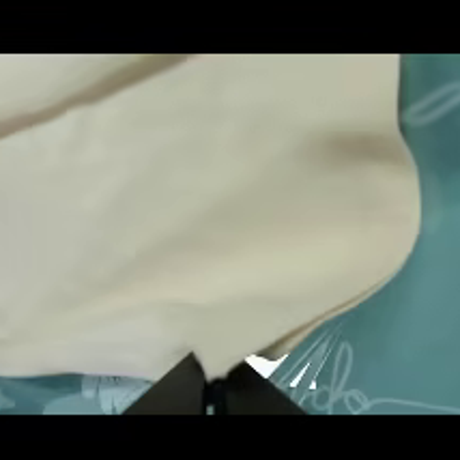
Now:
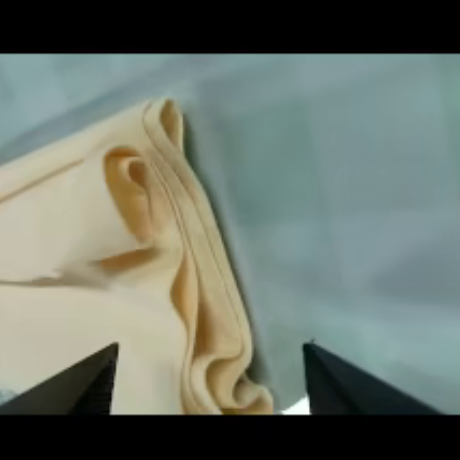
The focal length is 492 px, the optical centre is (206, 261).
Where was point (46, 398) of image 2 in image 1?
on the gripper
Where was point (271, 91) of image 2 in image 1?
out of view
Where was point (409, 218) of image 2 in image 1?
out of view
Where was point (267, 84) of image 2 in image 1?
out of view
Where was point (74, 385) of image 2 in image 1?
on the gripper
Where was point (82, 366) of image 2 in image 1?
on the gripper
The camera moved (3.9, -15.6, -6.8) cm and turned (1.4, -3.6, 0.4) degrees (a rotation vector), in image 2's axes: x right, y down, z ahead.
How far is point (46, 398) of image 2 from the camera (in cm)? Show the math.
Same point in image 1: it moves with the camera, so can't triangulate
Depth by eye ≈ 13.9 cm
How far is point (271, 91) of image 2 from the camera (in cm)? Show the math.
Same point in image 1: out of view, so can't triangulate
Depth by eye ≈ 17.1 cm
